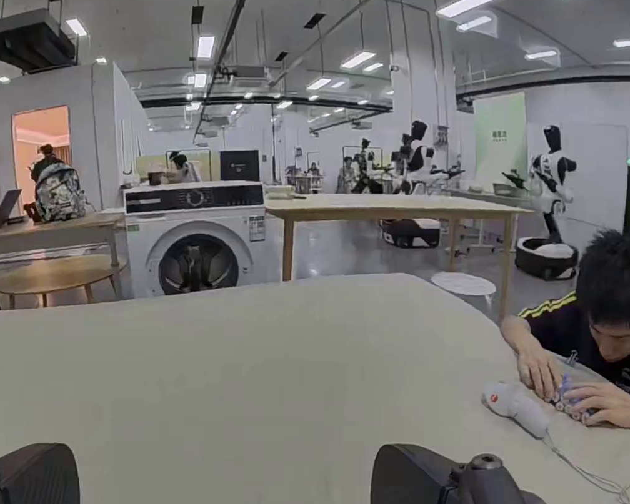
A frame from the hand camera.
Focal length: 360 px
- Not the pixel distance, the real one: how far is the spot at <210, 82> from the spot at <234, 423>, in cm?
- about 861.9 centimeters
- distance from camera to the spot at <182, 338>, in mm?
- about 681 millimeters
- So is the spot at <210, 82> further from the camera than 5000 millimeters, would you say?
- yes
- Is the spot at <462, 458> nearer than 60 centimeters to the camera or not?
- yes
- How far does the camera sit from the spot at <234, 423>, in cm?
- about 44.4 centimeters
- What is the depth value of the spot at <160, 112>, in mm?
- about 7400 millimeters
